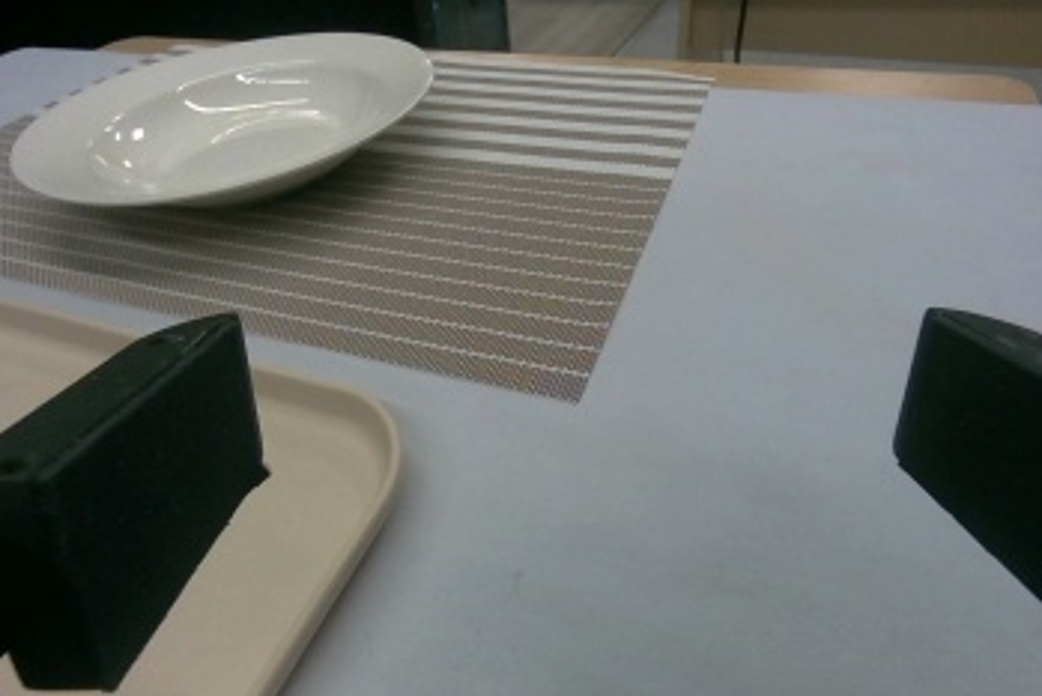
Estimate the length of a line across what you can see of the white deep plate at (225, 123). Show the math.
Actual span ≈ 20.0 cm
Opposite edges: (14, 160), (426, 91)
Apparent span = sqrt((426 - 14)^2 + (160 - 91)^2) = 418 px
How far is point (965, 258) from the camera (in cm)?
24.9
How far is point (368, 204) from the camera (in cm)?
32.1
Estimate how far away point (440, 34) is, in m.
1.625
